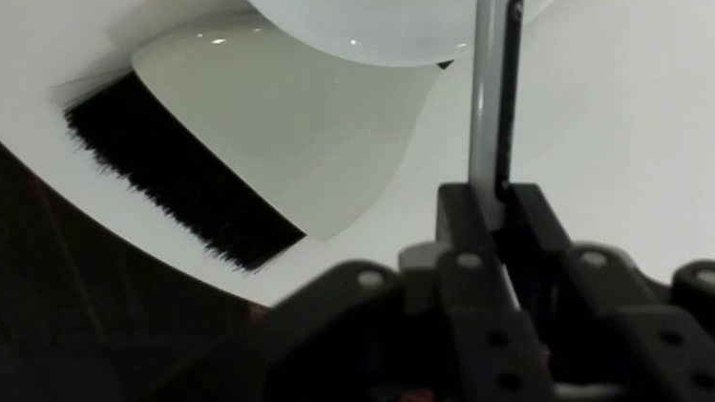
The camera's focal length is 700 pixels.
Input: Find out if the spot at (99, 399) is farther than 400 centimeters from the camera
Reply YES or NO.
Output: NO.
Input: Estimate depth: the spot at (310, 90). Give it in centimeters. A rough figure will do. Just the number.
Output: 34
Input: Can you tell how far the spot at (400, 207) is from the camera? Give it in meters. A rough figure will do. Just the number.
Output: 0.41
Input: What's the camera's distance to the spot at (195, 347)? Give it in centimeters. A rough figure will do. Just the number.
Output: 168
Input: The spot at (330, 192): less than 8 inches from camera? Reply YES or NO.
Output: NO.
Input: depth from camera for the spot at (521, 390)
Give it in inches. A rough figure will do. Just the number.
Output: 3
